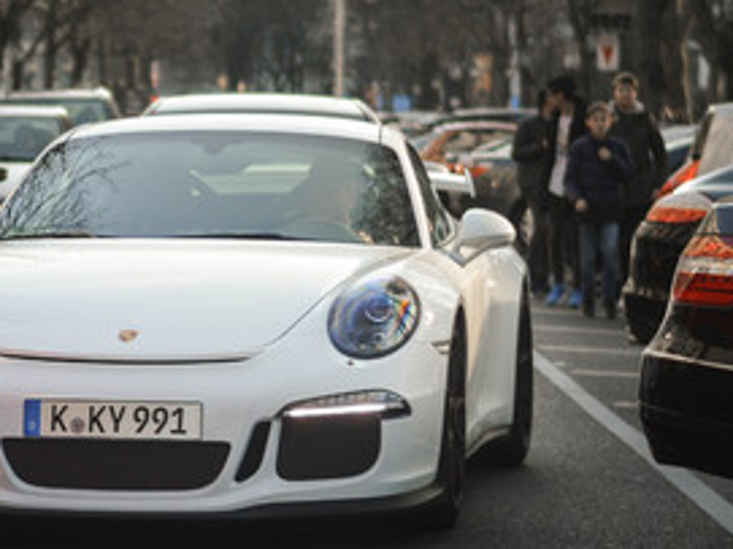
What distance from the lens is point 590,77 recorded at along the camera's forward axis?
75.1 m

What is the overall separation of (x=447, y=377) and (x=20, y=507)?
1465mm

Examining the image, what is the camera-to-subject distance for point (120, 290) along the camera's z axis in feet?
29.8

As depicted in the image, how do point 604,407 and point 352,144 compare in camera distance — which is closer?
point 352,144

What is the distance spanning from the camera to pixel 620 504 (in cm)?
1059

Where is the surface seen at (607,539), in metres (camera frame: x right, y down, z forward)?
(0.78, 0.86, 9.56)

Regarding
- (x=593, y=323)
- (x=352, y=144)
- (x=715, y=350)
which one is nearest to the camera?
(x=715, y=350)

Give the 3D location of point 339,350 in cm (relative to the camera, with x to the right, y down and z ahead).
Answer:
(-8, 23, 891)

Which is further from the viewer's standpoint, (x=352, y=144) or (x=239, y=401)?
(x=352, y=144)

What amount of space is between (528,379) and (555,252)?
43.3 ft

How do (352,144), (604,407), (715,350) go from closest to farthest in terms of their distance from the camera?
(715,350), (352,144), (604,407)

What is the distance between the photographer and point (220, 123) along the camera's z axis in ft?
35.2

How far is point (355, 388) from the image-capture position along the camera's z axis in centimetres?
883

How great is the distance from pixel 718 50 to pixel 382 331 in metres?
38.8

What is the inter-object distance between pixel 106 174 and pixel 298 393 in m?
1.91

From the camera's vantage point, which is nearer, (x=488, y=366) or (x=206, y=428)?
(x=206, y=428)

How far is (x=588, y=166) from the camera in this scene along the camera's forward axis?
22.8 metres

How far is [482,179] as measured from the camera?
33.9m

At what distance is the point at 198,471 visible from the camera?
868 cm

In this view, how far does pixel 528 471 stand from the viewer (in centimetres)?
1163

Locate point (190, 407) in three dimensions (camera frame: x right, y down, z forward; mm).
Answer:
(-518, 391, 8644)

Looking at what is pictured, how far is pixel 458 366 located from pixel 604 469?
8.09 feet

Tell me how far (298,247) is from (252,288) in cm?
66
